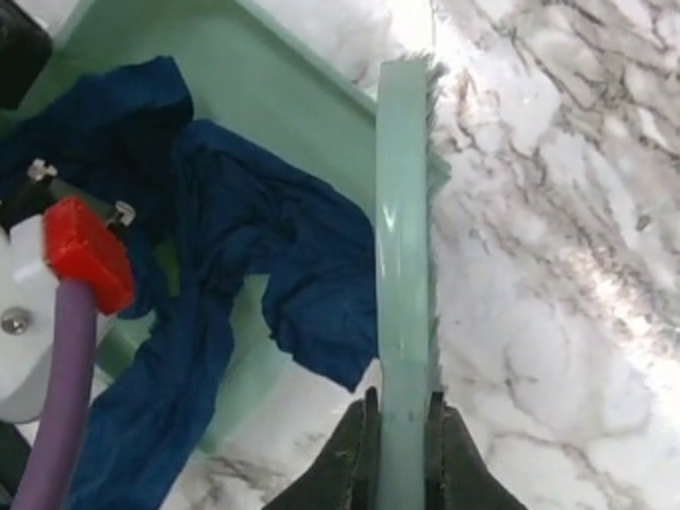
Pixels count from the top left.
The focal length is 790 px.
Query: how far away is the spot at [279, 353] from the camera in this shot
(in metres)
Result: The range from the camera to the spot at [279, 353] is 0.338 m.
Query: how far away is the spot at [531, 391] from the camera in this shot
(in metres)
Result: Seen from the camera, the spot at [531, 391] lies at a depth of 0.325 m.
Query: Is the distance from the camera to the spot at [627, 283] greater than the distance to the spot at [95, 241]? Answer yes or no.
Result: yes
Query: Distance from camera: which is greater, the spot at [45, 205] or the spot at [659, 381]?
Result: Between the spot at [659, 381] and the spot at [45, 205], the one that lies farther from the camera is the spot at [659, 381].
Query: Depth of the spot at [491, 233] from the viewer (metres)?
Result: The spot at [491, 233] has a depth from the camera of 0.324 m.
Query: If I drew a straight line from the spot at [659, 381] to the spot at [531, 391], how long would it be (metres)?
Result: The spot at [531, 391] lies at a distance from the spot at [659, 381] of about 0.055 m.
